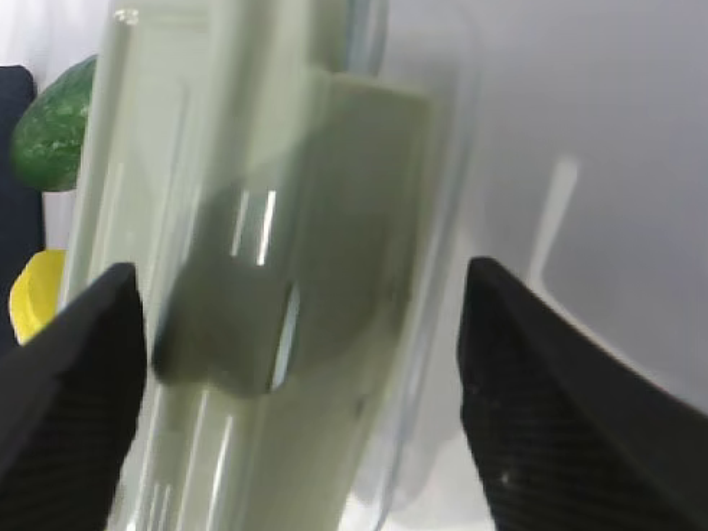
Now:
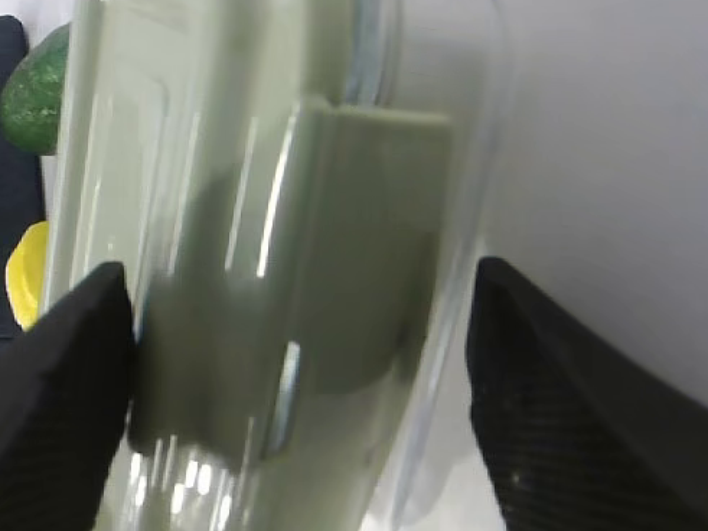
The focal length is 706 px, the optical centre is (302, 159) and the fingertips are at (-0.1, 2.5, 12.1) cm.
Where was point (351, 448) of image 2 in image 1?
[343, 397]
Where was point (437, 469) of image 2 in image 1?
[425, 455]
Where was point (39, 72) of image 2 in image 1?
[54, 106]
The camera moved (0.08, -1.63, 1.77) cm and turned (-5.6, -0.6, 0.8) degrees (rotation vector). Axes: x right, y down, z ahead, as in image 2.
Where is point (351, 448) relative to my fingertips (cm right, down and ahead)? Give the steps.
Match in image 1: (343, 397)
Lens distortion: small
Without the rotation = (343, 397) rotated by (5.6, 0.6, -0.8) degrees = (352, 322)
Parallax in y = 322 - 448 = -126 px
Pixels from centre = 322 - 159 = 163 px
Depth = (focal length · move down - pixels from centre · move ahead) / parallax = (706 · (-1.63) - 163 · 1.77) / (-126) = (-1150.78 - 288.51) / (-126) = -1439.29 / (-126) = 11.4 cm
Right of the camera = (x - centre x) · depth / focal length = (351 - 302) · 11.4 / 706 = 0.8 cm
Down from the camera = (y - centre y) · depth / focal length = (448 - 159) · 11.4 / 706 = 4.7 cm
Offset = (right, down, depth) - fingertips = (0.8, 4.7, 11.4) - (-0.1, 2.5, 12.1) = (0.9, 2.2, -0.7) cm
Between the fingers? maybe
